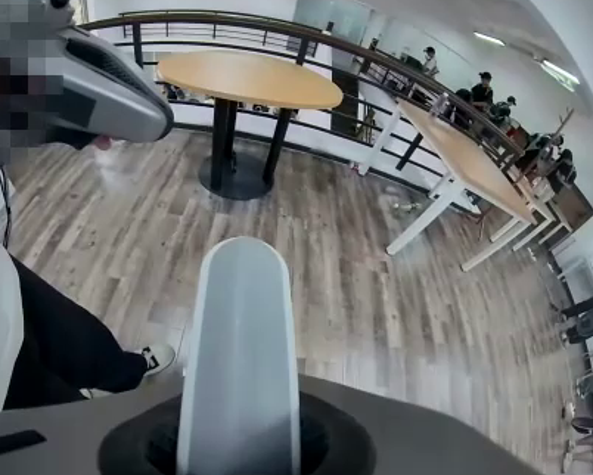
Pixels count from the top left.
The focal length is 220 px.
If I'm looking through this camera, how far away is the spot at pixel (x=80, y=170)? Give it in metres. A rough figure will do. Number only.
1.17
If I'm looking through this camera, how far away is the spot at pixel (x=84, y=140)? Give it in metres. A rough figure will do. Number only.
0.11
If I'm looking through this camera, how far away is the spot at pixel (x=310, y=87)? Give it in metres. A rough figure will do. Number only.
1.04
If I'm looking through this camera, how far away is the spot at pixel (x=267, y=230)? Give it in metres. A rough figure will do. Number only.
1.36
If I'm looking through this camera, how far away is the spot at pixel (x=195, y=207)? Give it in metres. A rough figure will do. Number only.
1.30
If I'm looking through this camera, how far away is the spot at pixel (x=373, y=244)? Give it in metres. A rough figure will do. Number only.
1.61
